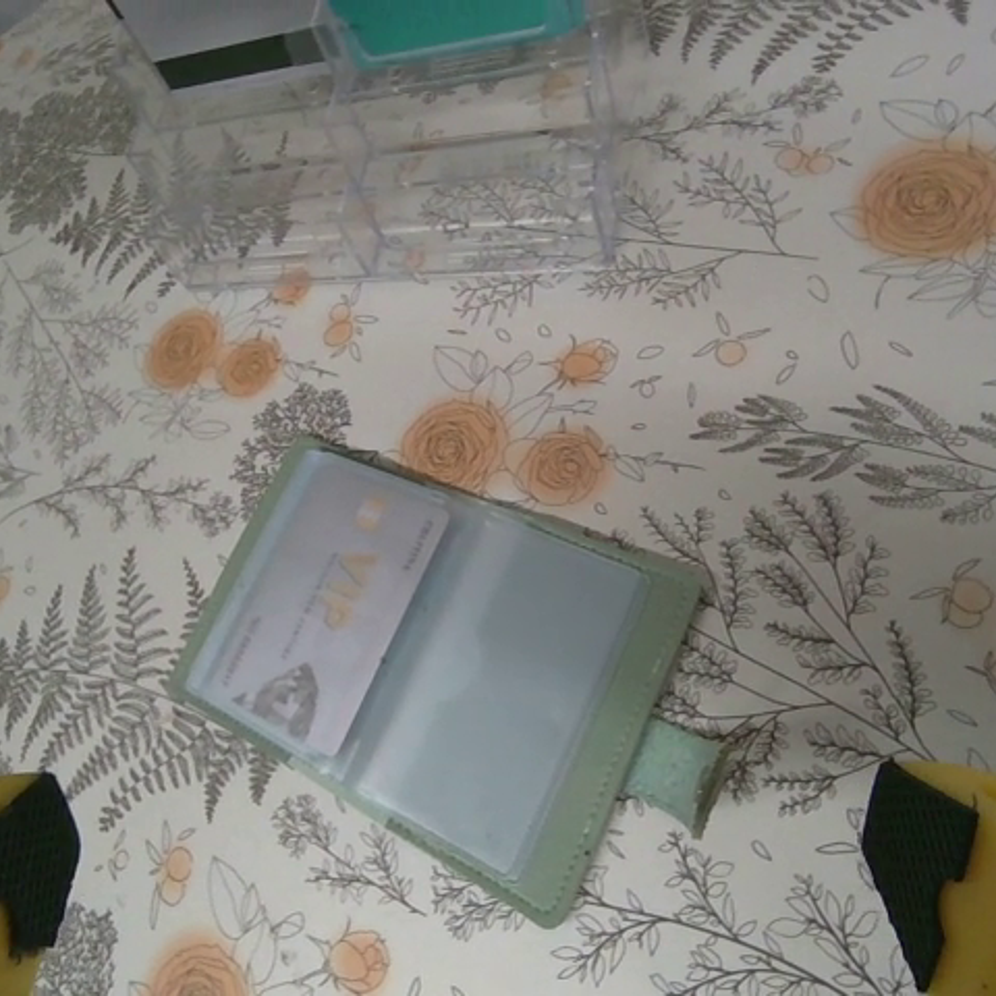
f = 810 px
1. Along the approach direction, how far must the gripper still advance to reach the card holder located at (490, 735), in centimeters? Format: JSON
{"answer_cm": 11.6}
